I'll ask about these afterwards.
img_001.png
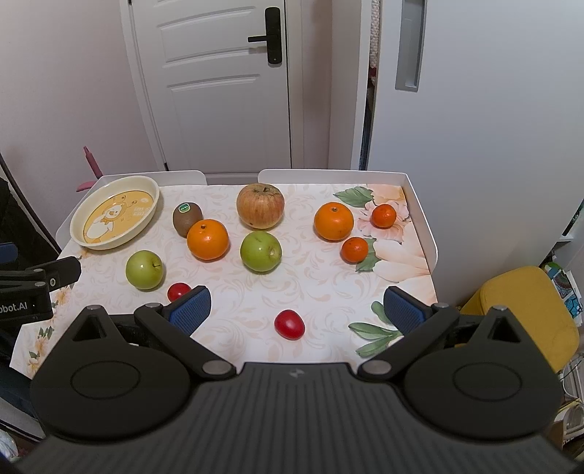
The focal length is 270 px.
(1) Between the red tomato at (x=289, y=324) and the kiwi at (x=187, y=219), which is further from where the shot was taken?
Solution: kiwi
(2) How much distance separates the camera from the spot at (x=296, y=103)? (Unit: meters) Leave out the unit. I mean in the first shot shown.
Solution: 1.219
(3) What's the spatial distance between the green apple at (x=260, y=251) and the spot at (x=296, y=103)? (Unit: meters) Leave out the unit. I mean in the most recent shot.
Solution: 1.079
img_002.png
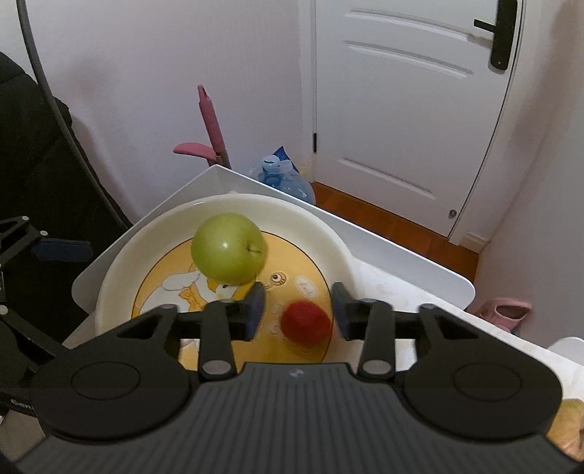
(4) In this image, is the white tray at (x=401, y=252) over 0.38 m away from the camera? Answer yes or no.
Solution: No
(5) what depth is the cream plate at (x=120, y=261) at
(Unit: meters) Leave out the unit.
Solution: 0.191
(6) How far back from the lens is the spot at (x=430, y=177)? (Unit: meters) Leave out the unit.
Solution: 1.041
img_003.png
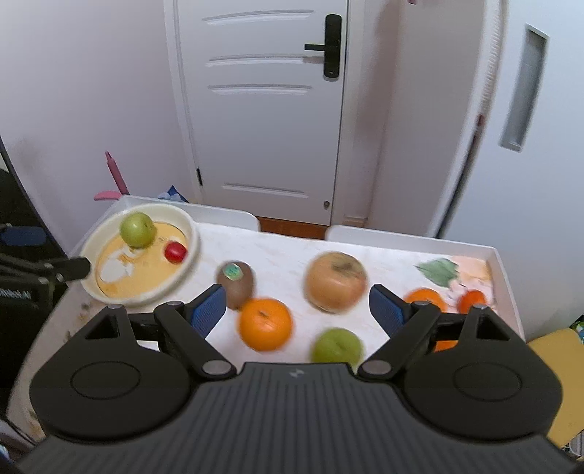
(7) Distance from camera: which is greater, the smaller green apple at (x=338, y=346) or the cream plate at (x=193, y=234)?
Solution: cream plate
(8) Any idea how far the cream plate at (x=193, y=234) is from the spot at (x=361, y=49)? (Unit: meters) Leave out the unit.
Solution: 0.970
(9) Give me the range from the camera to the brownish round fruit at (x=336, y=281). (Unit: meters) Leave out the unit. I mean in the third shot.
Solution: 0.285
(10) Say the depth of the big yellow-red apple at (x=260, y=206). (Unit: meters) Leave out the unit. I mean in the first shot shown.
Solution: 0.383
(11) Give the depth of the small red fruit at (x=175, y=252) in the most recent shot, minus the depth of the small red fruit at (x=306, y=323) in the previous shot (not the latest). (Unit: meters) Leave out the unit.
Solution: 0.184
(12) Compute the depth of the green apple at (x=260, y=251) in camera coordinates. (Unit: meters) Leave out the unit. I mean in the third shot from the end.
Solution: 0.339
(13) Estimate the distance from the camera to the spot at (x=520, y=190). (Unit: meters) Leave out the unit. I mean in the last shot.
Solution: 0.347
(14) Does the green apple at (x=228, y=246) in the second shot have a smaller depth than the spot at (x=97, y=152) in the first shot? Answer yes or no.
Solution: Yes
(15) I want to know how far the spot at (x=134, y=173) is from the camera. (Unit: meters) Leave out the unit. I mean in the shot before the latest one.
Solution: 0.642
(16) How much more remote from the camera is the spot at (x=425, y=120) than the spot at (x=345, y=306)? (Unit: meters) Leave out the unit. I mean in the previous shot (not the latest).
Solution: 0.791
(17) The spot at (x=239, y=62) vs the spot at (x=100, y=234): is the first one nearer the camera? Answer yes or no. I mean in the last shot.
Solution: No
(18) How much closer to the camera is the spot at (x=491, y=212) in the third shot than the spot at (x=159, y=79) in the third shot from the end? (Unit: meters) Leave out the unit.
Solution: 0.736
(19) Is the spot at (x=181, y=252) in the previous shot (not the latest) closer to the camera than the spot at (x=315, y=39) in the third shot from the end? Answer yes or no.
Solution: Yes
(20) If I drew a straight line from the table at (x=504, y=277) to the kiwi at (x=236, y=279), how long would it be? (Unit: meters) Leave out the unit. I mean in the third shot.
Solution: 0.370
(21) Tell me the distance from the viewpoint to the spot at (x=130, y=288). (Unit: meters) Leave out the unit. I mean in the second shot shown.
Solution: 0.195
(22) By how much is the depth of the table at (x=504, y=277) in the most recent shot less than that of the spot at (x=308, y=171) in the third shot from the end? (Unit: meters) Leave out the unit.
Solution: 0.179
